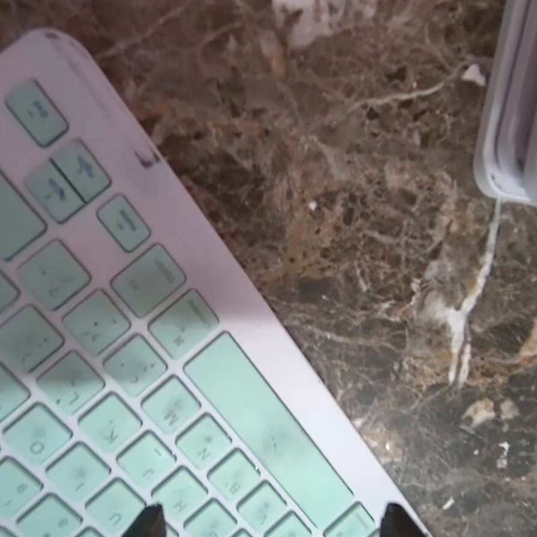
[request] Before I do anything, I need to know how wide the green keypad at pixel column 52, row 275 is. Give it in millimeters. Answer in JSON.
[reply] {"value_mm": 16}
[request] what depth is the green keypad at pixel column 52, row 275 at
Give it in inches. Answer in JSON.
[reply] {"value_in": 4.7}
